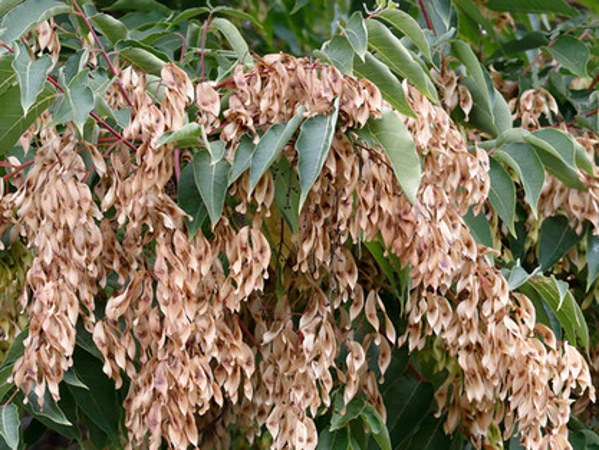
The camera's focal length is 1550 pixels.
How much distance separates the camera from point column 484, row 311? About 1.29 m.
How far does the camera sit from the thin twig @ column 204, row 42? I'd say 1.42 m.
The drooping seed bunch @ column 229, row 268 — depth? Estimated at 1.31 m.
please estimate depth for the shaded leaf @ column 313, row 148 Its depth is about 1.20 m.
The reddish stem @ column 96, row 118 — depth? It's 1.29 m away.
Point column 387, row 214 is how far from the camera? I'd say 1.24 m.
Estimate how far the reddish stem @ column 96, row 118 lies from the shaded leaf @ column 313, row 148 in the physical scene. Just about 0.20 m.
